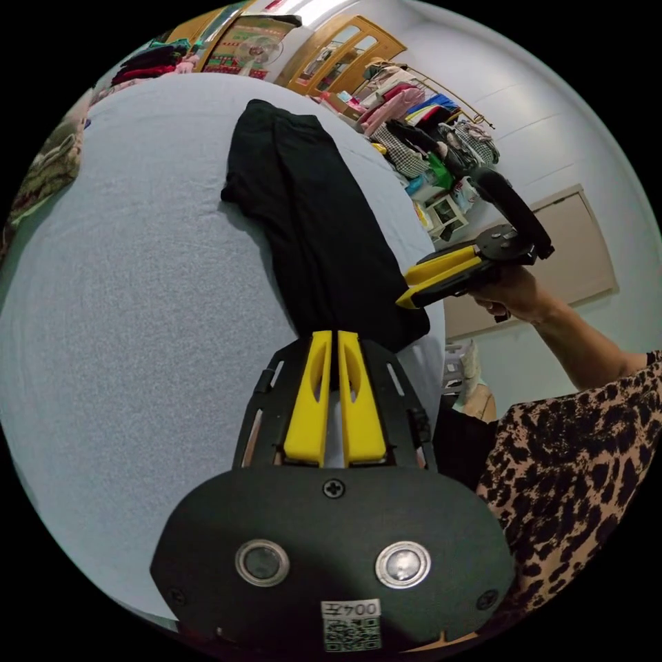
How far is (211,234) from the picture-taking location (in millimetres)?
153

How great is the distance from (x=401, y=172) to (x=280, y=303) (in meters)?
1.576

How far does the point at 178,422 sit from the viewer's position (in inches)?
4.50

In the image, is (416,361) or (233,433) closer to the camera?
(233,433)

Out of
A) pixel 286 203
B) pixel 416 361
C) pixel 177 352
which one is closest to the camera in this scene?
pixel 177 352

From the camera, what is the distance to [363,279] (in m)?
0.235

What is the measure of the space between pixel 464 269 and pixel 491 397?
166.8cm

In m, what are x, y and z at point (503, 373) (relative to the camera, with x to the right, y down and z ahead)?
(1.840, 0.391, 1.590)

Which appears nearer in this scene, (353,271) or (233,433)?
(233,433)

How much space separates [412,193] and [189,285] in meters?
1.812

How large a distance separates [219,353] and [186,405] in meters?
0.051

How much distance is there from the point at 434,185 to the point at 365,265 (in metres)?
1.708

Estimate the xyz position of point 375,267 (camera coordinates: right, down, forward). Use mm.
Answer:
(59, -95, 252)

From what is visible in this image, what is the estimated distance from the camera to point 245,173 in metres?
0.161

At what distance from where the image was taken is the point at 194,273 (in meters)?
0.140

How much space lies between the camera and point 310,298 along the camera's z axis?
193 millimetres

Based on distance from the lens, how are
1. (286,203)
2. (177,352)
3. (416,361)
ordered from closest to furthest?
1. (177,352)
2. (286,203)
3. (416,361)

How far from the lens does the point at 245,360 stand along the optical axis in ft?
0.521

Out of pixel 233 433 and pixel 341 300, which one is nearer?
pixel 233 433

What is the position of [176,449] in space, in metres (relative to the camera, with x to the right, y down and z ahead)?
(-0.123, 0.089, 0.107)

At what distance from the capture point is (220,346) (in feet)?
0.484

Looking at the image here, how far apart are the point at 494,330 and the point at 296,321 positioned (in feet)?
7.457

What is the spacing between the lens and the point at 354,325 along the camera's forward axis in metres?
0.213
